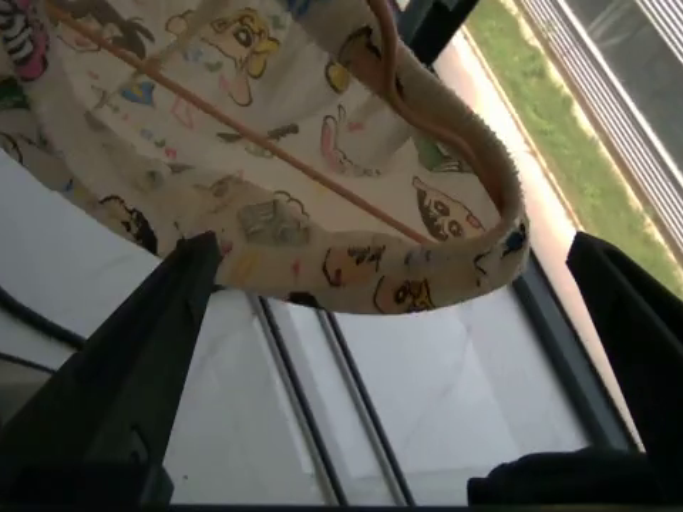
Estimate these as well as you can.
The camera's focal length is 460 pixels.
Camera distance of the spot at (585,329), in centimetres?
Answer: About 113.6 cm.
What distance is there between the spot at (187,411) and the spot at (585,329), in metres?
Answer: It's about 0.944 m.
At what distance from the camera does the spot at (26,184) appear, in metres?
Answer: I'd estimate 0.878 m.
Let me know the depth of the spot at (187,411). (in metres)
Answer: 0.838 m from the camera.
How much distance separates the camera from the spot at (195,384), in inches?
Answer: Its depth is about 33.8 in.
